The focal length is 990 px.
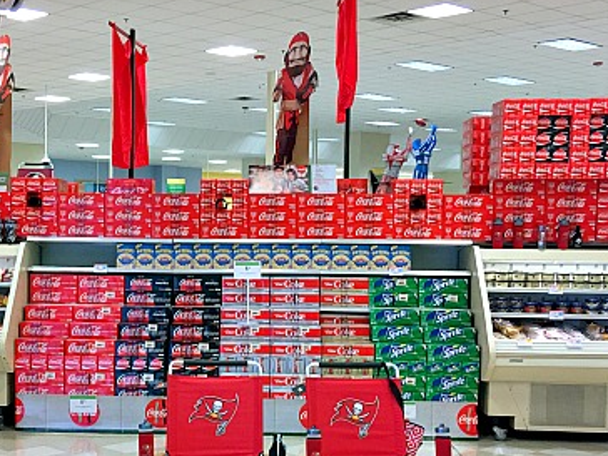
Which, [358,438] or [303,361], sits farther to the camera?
[303,361]

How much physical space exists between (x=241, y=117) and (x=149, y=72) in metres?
6.74

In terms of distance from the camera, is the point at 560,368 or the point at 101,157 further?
the point at 101,157

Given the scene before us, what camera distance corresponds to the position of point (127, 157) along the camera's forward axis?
898 centimetres

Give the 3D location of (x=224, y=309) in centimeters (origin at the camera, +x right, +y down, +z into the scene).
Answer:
(-68, 70, 845)

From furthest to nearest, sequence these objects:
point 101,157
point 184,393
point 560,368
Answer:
point 101,157 > point 560,368 > point 184,393

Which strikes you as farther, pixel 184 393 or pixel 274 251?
pixel 274 251

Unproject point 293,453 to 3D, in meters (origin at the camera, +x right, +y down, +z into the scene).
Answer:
(-0.08, 1.77, 7.68)

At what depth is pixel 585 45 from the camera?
13710 mm

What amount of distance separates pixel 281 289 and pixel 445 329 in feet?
4.62

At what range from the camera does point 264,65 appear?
598 inches

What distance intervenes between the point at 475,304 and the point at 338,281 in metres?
1.16

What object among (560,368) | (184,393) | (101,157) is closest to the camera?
(184,393)

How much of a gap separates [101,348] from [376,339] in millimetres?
2335

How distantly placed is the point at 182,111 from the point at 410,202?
13.2 m

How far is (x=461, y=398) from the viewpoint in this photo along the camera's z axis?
8.25 metres

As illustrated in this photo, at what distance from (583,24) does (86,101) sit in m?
10.4

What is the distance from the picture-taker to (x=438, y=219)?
8709mm

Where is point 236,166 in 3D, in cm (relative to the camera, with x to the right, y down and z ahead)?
(-243, -220, 3537)

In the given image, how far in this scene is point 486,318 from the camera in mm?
8189

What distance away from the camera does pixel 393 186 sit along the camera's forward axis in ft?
28.9

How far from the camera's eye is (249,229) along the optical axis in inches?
341

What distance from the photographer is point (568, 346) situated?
8.16 metres
